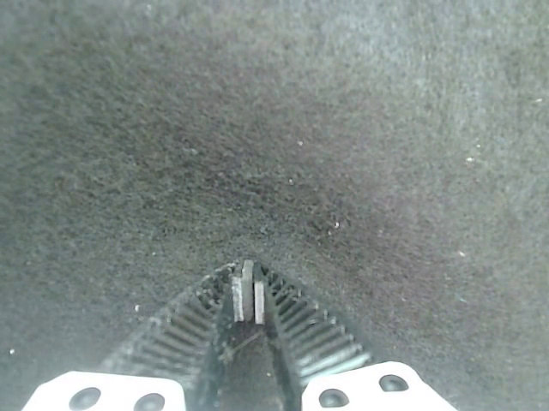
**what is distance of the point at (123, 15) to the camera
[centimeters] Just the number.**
12.0

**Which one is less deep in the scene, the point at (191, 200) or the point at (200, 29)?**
point at (200, 29)

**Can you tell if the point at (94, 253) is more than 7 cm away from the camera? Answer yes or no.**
Yes

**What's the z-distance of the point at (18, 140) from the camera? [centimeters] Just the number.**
13.5

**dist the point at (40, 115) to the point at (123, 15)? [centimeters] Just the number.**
4.5

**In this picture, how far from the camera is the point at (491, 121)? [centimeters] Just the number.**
12.9

